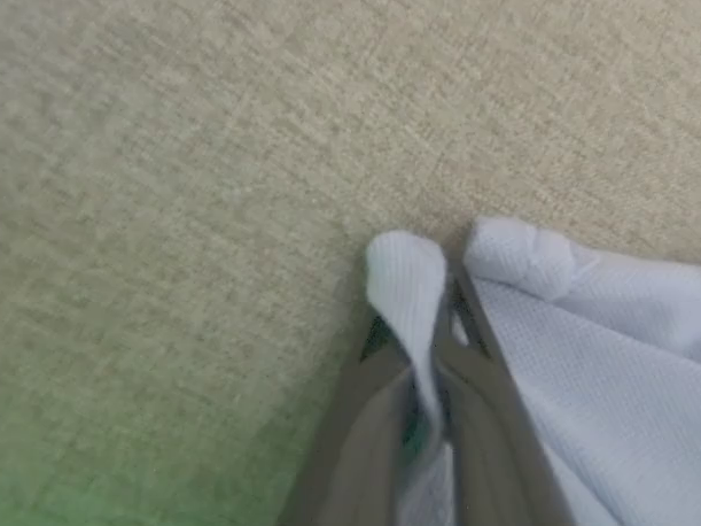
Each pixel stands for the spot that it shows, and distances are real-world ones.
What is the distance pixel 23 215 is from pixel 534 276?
0.08m

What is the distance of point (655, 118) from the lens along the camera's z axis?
0.11 metres

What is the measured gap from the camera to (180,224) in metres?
0.08

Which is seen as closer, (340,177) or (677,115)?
(340,177)

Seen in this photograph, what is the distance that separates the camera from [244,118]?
0.281 ft

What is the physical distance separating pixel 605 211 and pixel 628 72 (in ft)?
0.10

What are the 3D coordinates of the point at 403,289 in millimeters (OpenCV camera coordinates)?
(8, 4, 85)

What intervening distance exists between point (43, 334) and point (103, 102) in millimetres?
33

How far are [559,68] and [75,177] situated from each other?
0.280 feet

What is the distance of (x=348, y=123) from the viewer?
90mm

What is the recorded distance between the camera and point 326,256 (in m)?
0.09

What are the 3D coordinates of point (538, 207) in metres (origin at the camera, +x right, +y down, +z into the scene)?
(0.035, -0.010, 0.100)

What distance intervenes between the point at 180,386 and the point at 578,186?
7.8 cm

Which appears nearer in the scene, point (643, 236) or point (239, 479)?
point (239, 479)

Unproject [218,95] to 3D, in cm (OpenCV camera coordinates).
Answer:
(-2.0, -2.5, 8.5)

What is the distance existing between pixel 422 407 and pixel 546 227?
0.139ft

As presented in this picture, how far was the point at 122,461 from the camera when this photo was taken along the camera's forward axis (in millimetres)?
81

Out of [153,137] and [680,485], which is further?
[680,485]

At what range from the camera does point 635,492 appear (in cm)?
10.4

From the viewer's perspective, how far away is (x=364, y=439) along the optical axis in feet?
0.23

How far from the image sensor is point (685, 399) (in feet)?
0.35
